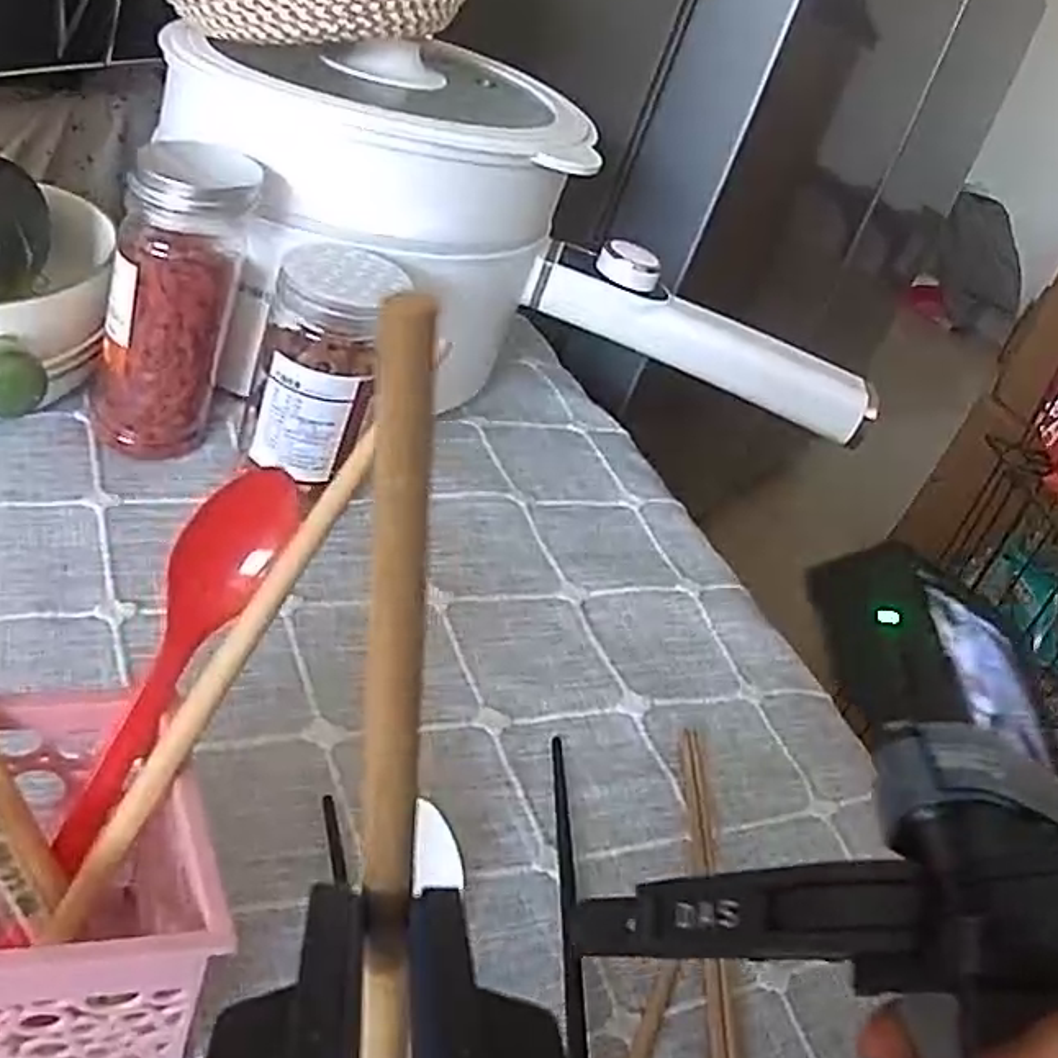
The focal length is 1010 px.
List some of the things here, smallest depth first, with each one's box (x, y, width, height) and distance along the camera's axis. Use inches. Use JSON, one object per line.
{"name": "red spoon", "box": [52, 467, 251, 408], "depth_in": 9.5}
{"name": "glass jar", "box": [92, 141, 172, 318], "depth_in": 16.0}
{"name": "white electric pot", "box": [156, 23, 719, 419], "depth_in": 16.2}
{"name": "glass jar", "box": [242, 241, 171, 247], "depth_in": 16.6}

